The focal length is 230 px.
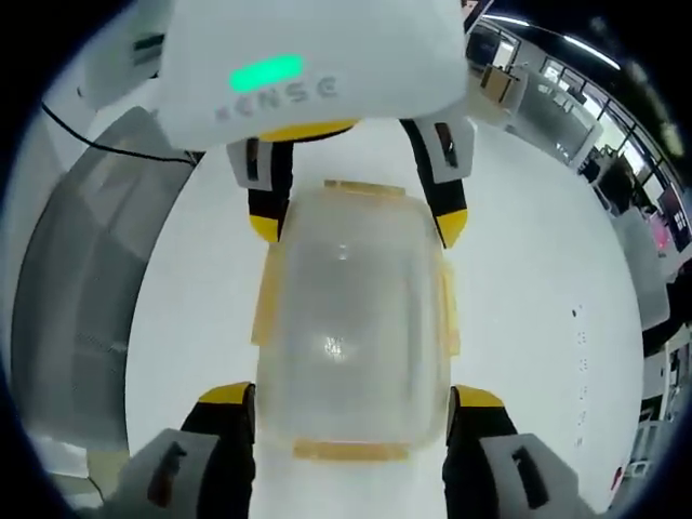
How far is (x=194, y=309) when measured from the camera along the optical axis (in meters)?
0.189

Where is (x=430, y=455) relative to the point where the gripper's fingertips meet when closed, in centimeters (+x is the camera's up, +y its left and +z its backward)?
(-10.6, -6.4, -1.8)

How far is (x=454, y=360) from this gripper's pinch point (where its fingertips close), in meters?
0.108

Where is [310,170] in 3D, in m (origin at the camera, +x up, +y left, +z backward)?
(0.137, 0.047, -0.271)

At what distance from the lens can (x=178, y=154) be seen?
26.0 centimetres

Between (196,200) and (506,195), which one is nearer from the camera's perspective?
(196,200)

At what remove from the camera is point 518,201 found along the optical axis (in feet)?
0.934

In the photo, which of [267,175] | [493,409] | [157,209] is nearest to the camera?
[493,409]

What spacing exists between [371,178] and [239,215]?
0.549 feet

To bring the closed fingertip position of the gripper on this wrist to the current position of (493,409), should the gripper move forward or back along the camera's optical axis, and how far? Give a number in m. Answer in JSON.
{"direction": "back", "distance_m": 0.059}

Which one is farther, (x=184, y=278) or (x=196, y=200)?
(x=196, y=200)

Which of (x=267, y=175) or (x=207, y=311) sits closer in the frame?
(x=267, y=175)

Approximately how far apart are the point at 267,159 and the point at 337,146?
0.225 meters

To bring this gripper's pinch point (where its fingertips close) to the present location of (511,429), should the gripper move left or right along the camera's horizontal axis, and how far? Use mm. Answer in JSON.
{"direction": "right", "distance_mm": 48}

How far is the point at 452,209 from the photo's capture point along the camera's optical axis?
12.1 centimetres

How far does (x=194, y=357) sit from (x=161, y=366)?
48 mm

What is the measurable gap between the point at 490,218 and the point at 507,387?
21.5 centimetres

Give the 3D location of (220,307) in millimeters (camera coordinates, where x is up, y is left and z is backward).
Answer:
(-31, 122, -193)

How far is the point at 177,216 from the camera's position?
0.770 ft

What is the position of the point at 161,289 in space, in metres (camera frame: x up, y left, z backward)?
(-0.015, 0.209, -0.194)

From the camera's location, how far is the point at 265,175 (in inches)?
4.75

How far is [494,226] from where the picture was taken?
10.02 inches

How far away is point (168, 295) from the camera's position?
0.630ft

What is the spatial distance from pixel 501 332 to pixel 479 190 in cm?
20.9

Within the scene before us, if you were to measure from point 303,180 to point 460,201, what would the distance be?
0.673 feet

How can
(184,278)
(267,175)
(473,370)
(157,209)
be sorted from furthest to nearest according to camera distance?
(157,209) → (184,278) → (473,370) → (267,175)

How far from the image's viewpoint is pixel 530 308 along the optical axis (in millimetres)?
208
